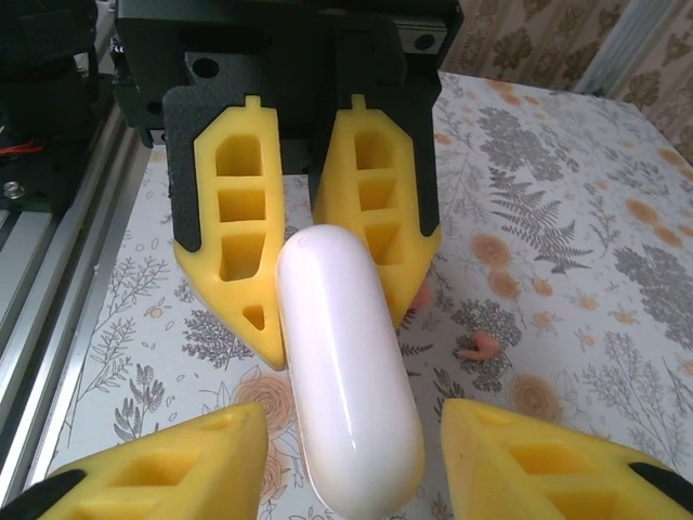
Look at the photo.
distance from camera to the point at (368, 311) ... 87 millimetres
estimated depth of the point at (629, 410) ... 320 millimetres
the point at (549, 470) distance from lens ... 73 millimetres
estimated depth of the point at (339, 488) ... 75 millimetres
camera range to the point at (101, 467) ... 65 millimetres
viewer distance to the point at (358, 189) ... 107 millimetres
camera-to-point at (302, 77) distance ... 121 millimetres
